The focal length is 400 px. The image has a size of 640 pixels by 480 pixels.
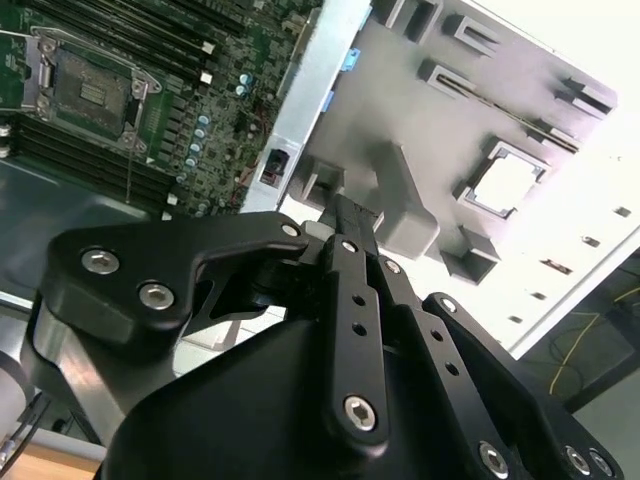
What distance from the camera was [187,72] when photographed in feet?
1.024

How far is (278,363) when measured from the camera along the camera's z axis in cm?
7.4

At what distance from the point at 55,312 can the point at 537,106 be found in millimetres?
370

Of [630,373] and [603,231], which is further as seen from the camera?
[630,373]

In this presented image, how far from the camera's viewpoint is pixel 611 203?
1.253 feet

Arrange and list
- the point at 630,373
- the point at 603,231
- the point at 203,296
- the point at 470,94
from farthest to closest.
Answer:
1. the point at 630,373
2. the point at 603,231
3. the point at 470,94
4. the point at 203,296

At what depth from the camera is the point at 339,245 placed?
0.118 metres

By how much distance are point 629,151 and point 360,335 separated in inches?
15.73

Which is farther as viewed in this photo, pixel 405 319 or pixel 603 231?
pixel 603 231

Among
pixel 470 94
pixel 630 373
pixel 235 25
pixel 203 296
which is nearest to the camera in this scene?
pixel 203 296

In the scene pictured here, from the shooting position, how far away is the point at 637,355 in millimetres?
1592

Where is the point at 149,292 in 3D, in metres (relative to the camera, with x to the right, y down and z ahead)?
(-0.031, 0.010, 0.071)

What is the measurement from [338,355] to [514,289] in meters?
0.427

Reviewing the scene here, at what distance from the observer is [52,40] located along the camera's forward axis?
300 millimetres

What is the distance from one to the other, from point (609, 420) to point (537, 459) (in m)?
2.094

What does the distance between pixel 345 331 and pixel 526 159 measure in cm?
32.8

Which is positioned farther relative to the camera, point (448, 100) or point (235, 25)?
point (448, 100)

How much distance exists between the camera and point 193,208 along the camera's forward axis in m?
0.378

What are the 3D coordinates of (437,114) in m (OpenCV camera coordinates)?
(0.102, -0.106, 0.337)

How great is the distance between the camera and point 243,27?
0.964ft

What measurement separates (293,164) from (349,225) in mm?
65

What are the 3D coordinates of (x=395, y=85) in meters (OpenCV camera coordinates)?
(0.064, -0.126, 0.326)

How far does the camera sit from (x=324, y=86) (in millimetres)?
173
